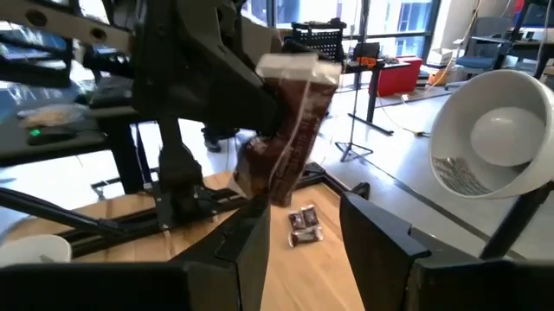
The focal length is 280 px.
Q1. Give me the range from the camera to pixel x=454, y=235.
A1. about 1.845 metres

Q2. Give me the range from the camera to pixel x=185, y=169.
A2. about 0.577 metres

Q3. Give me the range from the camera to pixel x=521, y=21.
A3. about 3.050 metres

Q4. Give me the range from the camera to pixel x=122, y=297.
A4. about 0.035 metres

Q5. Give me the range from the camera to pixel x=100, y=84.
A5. about 1.077 metres

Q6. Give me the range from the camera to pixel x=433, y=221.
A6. about 1.979 metres

